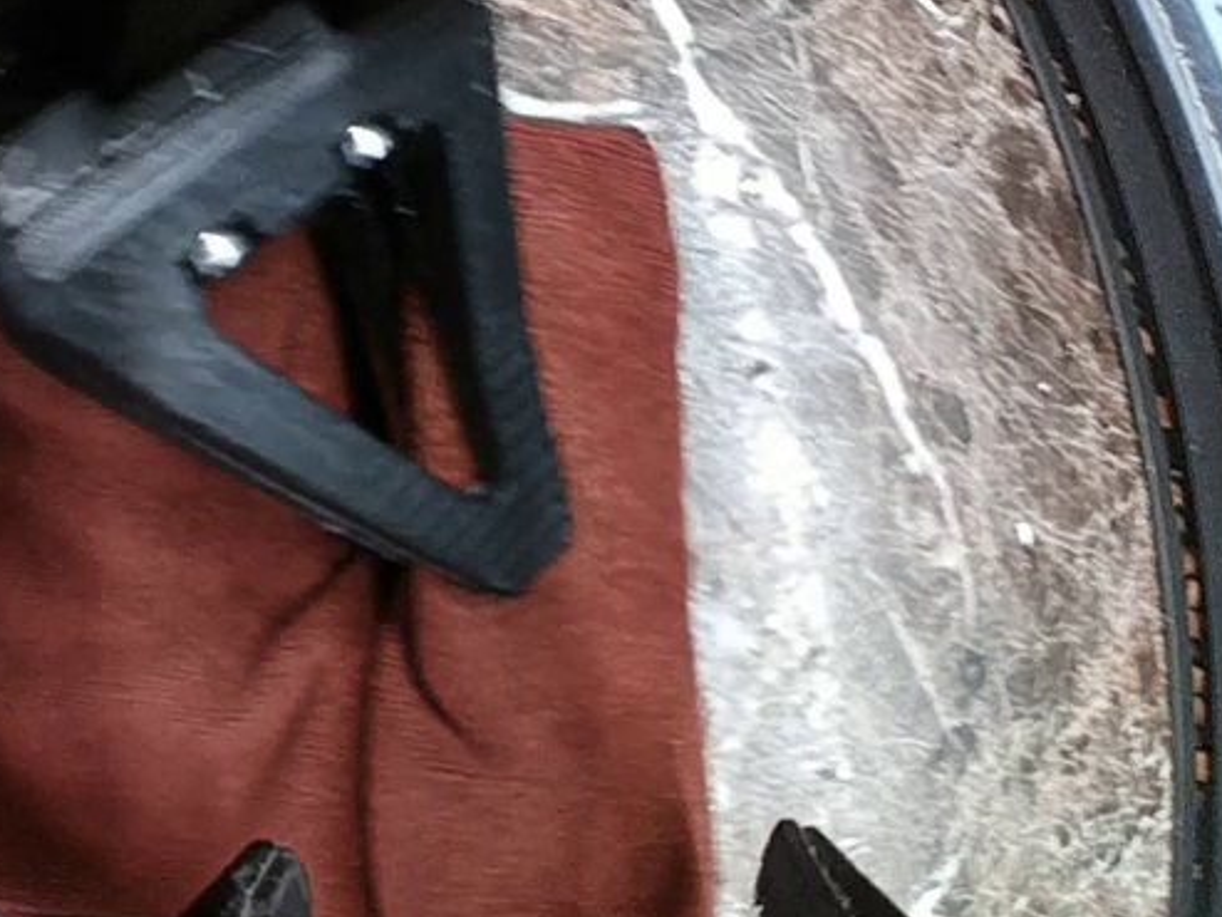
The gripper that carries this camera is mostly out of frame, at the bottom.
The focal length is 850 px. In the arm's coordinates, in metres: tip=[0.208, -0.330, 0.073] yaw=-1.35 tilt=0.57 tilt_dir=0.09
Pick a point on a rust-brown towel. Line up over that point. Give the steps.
Rust-brown towel: pixel (137, 672)
Where the gripper would land: (524, 822)
Error right in the picture ≈ -0.066 m
Error up in the picture ≈ 0.019 m
Picture right, in the arm's axes = (cos(yaw), sin(yaw)) = (cos(-1.35), sin(-1.35)) = (0.219, -0.976)
Picture up, in the arm's axes = (-sin(yaw), cos(yaw)) = (0.976, 0.219)
Move = error right × picture right + error up × picture up = -0.066 × (0.219, -0.976) + 0.019 × (0.976, 0.219) = (0.004, 0.069) m
Goal = tip + move = (0.208, -0.330) + (0.004, 0.069) = (0.212, -0.261) m
Distance to move = √(0.004² + 0.069²) = 0.069 m
Lined up before the move (within 0.02 m)? 0.069 ≥ 0.02, so no
